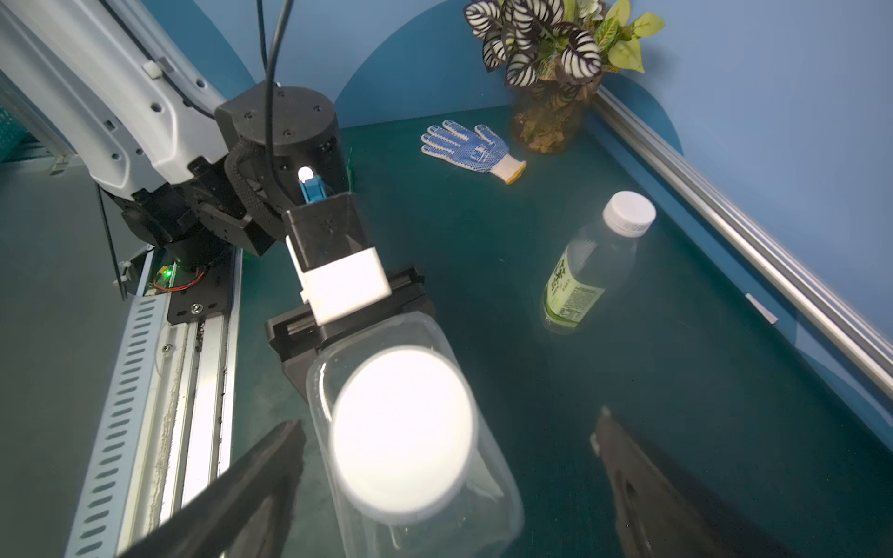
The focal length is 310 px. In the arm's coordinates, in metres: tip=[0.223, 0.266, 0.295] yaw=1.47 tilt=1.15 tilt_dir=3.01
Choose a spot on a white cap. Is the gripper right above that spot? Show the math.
White cap: at (403, 437)
Going straight down, the gripper lands at: (464, 442)
Offset right in the image ≈ -0.018 m
Offset up in the image ≈ -0.003 m
Image right, in the arm's axes = (cos(yaw), sin(yaw)) = (cos(1.47), sin(1.47)) = (0.101, 0.995)
Image up, in the arm's axes = (-sin(yaw), cos(yaw)) = (-0.995, 0.101)
Move = offset right · image right + offset up · image up = -0.018 · (0.101, 0.995) + (-0.003) · (-0.995, 0.101) = (0.001, -0.018) m
Target = tip + move = (0.223, 0.266) + (0.001, -0.018) = (0.224, 0.248) m
Distance to move = √(0.001² + (-0.018)²) = 0.018 m
Lined up (within 0.02 m)? 0.018 < 0.02, so yes
